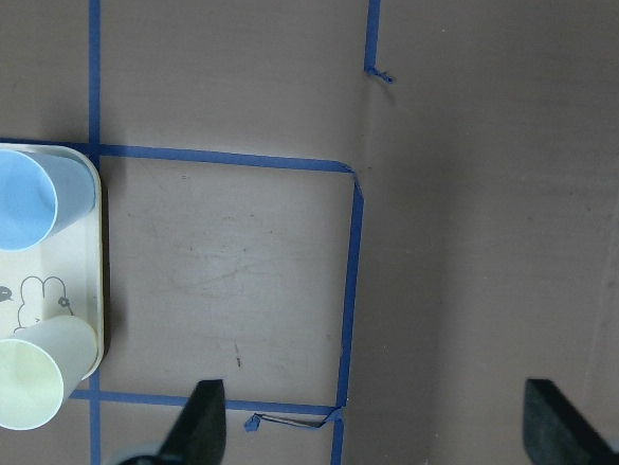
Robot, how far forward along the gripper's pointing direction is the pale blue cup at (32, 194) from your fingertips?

28.2 centimeters.

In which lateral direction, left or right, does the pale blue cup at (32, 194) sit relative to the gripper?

Left.

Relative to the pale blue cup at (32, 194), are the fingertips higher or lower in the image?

Lower.

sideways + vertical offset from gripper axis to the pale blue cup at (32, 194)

Left 29.1 centimeters, up 4.2 centimeters.

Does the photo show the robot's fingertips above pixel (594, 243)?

No.

